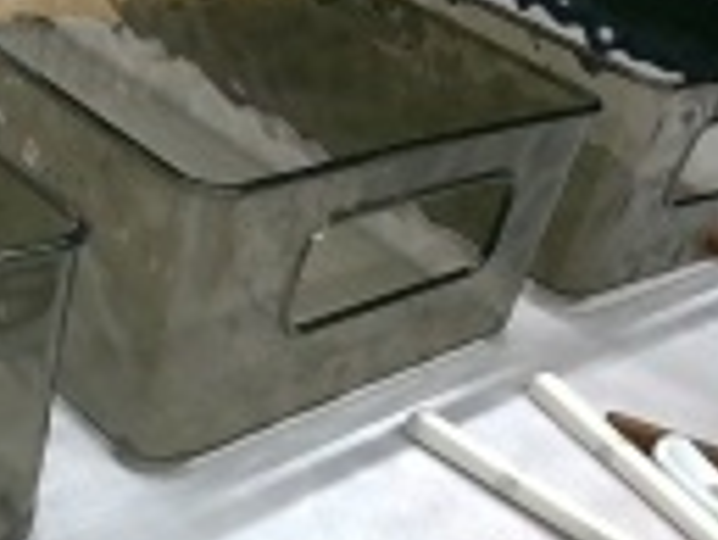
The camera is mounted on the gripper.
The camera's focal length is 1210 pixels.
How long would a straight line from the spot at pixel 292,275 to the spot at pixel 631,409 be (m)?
About 0.136 metres.
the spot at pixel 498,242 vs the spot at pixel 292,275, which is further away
The spot at pixel 498,242 sits farther back.
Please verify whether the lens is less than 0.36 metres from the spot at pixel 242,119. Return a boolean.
False
